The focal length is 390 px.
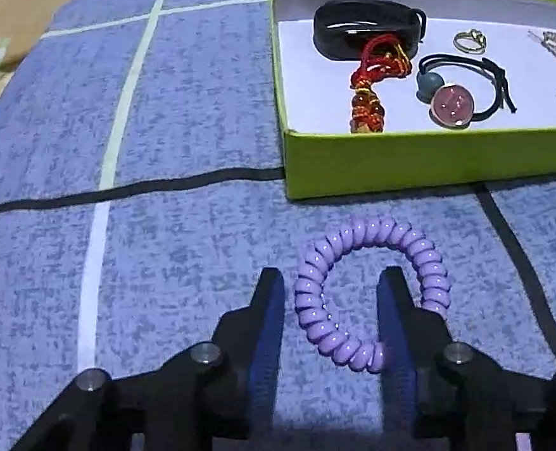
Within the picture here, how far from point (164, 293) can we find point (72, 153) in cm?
9.3

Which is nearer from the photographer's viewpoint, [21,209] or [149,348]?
[149,348]

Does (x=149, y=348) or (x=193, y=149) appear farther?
(x=193, y=149)

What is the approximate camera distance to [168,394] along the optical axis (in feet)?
0.23

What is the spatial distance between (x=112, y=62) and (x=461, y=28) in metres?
0.23

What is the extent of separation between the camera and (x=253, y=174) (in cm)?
15.7

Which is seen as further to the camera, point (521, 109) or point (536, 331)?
point (521, 109)

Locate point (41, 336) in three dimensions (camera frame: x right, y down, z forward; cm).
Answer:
(-8.8, 4.3, 12.1)

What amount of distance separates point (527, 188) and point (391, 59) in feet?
0.32

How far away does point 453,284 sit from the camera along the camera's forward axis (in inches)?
4.94

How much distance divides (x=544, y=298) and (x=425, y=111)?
10.3 cm

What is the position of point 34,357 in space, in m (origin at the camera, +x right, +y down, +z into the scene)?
(-0.089, 0.050, 0.116)

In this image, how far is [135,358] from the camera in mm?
118

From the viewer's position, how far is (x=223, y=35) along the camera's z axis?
0.22m

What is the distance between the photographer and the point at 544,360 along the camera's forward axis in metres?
0.10

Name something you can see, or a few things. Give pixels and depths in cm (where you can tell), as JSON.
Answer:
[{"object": "purple spiral hair tie", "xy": [367, 288]}, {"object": "green box", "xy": [494, 161], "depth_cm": 13.1}]

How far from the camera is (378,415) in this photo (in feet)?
0.35

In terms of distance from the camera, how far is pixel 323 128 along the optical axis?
0.17 m
